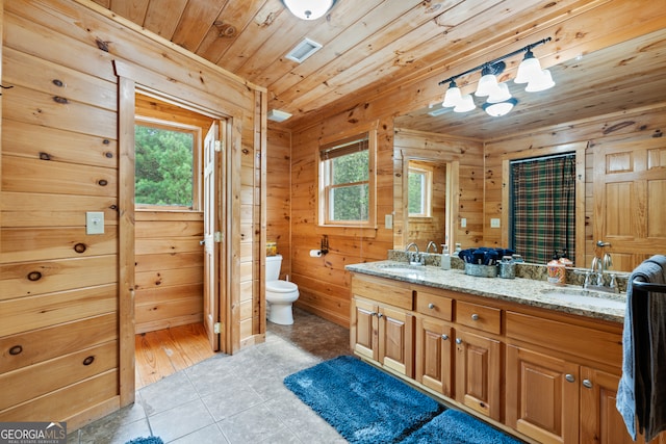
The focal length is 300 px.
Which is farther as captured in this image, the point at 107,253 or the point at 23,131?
the point at 107,253

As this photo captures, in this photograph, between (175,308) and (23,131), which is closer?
(23,131)

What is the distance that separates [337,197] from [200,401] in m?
2.37

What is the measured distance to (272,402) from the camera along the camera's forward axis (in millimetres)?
1911

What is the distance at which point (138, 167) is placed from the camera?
3111mm

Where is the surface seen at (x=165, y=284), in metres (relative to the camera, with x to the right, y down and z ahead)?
(-1.80, 0.67, 3.22)

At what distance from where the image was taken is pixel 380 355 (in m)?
2.22

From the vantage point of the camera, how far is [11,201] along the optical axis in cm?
146

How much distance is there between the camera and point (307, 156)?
12.6 feet

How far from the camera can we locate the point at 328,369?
2305mm

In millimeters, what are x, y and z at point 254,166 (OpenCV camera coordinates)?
(-730, -512, 2779)

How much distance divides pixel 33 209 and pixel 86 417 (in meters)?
1.20

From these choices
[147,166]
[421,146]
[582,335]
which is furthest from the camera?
[147,166]

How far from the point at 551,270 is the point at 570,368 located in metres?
0.62

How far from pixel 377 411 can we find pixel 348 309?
1518mm

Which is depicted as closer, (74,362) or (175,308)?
(74,362)

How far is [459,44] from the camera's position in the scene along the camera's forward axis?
82.8 inches

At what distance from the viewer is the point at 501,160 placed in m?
2.07

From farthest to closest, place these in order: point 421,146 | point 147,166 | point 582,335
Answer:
point 147,166 > point 421,146 > point 582,335

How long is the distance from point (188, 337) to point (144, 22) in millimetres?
2664

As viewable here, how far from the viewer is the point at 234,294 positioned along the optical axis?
102 inches

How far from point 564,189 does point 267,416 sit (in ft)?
7.40

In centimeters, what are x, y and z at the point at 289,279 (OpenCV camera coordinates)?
(-60, 79, 414)
